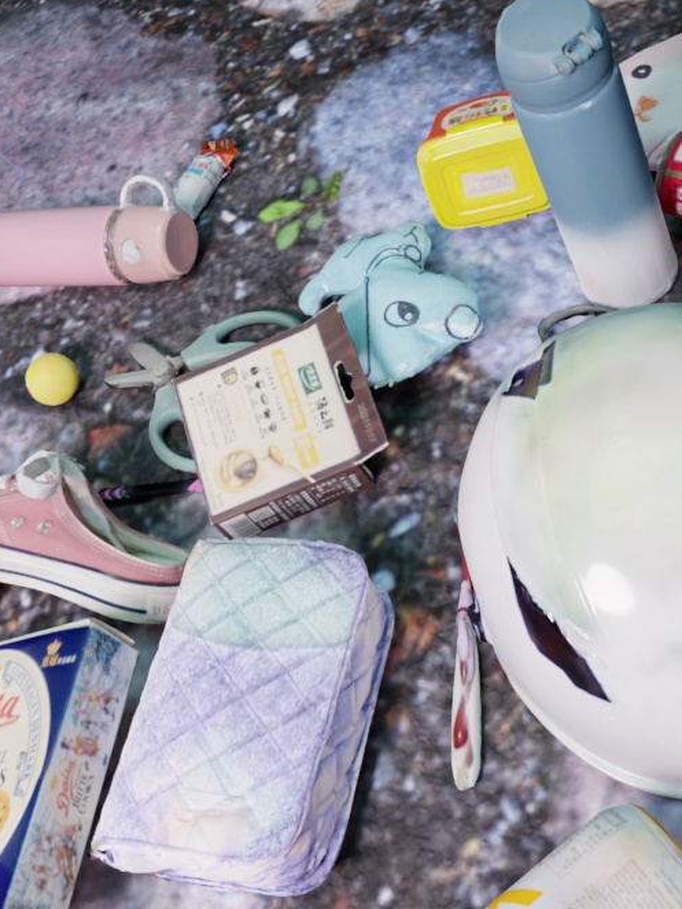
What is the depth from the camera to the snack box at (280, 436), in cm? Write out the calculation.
Edge pixels: (193, 463), (371, 389)
Actual size parallel to the image plane ≈ 12.5 cm
Apparent size = sqrt((371 - 193)^2 + (463 - 389)^2) = 193 px
Focal length ≈ 1260 px
Depth = focal length * actual size / apparent size = 1260 * 12.5 / 193 = 81.6 cm
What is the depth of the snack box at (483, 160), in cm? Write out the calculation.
Edge pixels: (453, 104), (495, 225)
Actual size parallel to the image plane ≈ 9.1 cm
Apparent size = sqrt((495 - 453)^2 + (225 - 104)^2) = 128 px
Depth = focal length * actual size / apparent size = 1260 * 9.1 / 128 = 89.6 cm
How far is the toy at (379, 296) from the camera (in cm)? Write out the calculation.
Edge pixels: (342, 244), (436, 362)
Actual size parallel to the image plane ≈ 10.4 cm
Apparent size = sqrt((436 - 342)^2 + (362 - 244)^2) = 151 px
Depth = focal length * actual size / apparent size = 1260 * 10.4 / 151 = 86.8 cm
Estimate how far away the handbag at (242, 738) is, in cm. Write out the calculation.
Edge pixels: (321, 542), (208, 888)
Actual size parallel to the image plane ≈ 20.3 cm
Apparent size = sqrt((321 - 208)^2 + (888 - 542)^2) = 364 px
Depth = focal length * actual size / apparent size = 1260 * 20.3 / 364 = 70.3 cm
